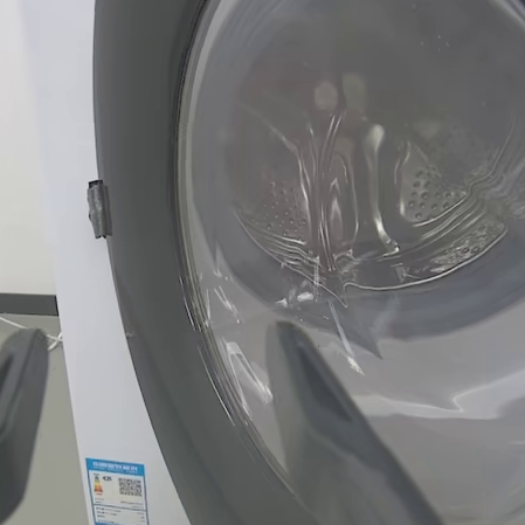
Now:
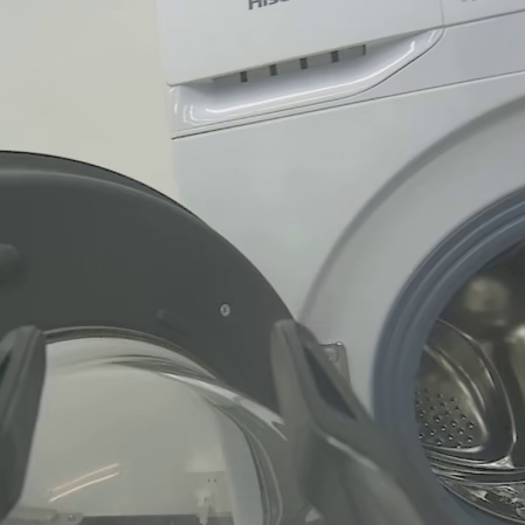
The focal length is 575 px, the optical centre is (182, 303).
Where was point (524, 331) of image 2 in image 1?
[377, 133]
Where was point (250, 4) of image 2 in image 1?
out of view
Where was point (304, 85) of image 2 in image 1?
out of view
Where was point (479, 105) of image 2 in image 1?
out of view
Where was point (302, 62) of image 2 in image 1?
out of view
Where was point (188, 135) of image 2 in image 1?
out of view
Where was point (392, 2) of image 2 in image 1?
out of view
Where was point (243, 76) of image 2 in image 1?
out of view
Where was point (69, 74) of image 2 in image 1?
out of view
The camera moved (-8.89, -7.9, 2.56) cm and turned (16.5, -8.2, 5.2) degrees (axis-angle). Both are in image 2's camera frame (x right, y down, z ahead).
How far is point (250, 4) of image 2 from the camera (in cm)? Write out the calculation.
Same point in image 1: out of view, so can't triangulate
Estimated depth ~ 42.4 cm
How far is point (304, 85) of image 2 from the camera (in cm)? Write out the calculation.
Same point in image 1: out of view, so can't triangulate
Estimated depth ~ 42.3 cm
